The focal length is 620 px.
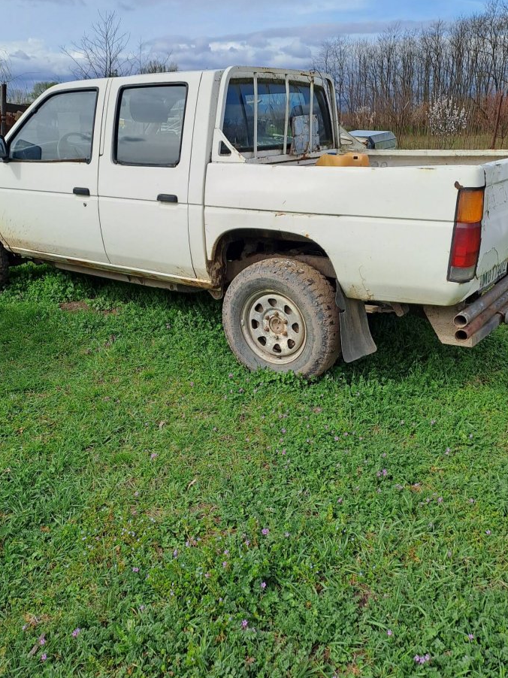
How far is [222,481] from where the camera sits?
3.28 m

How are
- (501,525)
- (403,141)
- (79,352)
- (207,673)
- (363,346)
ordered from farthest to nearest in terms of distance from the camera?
(403,141), (79,352), (363,346), (501,525), (207,673)

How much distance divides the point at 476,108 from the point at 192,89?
42.5 ft

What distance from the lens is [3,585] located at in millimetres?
2640

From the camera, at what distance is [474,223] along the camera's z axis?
324 cm

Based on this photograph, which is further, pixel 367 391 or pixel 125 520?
pixel 367 391

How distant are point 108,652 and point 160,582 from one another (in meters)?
0.34

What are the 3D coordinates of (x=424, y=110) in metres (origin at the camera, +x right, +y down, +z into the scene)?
(4.38, -5.89, 15.77)

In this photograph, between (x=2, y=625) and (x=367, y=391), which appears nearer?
(x=2, y=625)

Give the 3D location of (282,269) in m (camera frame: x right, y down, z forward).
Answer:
(0.19, -0.46, 4.07)

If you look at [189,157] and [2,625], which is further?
[189,157]

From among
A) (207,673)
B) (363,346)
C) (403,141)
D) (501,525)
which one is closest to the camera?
(207,673)

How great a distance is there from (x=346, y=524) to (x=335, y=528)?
0.09 m

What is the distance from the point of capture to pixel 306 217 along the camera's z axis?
377cm

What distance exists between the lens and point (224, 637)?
2.39 meters

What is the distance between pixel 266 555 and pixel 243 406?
1397 millimetres

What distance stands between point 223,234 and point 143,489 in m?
1.83

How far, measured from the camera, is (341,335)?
4.08 m

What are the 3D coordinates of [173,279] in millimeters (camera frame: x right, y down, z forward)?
(-619, -456, 4746)

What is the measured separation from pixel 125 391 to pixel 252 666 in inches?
90.5

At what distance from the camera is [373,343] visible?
4.10 meters

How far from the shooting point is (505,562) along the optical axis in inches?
108

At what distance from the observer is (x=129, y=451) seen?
3581 millimetres
